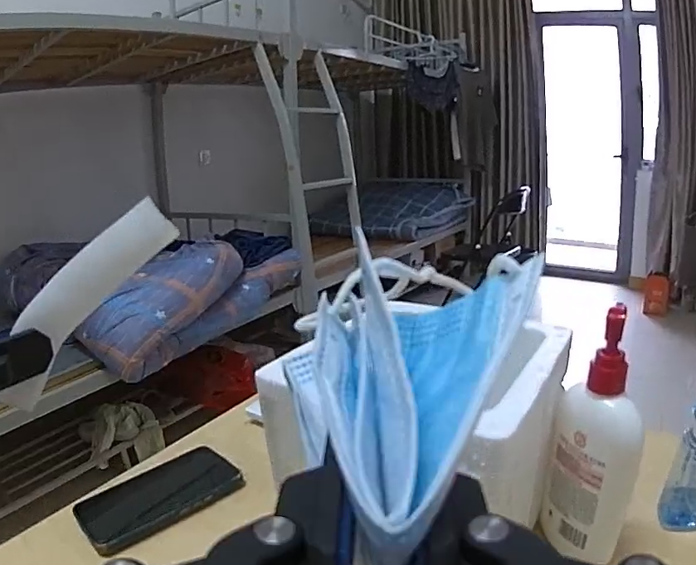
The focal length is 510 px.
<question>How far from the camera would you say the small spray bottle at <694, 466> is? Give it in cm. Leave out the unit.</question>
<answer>29.8</answer>
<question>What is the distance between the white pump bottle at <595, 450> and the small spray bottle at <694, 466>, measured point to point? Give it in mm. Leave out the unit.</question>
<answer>112</answer>
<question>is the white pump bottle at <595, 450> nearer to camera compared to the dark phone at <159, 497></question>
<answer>yes</answer>
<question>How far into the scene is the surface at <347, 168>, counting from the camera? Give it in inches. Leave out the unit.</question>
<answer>80.7</answer>
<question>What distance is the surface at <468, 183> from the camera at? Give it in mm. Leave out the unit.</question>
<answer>3518</answer>
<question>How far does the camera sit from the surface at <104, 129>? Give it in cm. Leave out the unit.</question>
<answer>217.1</answer>
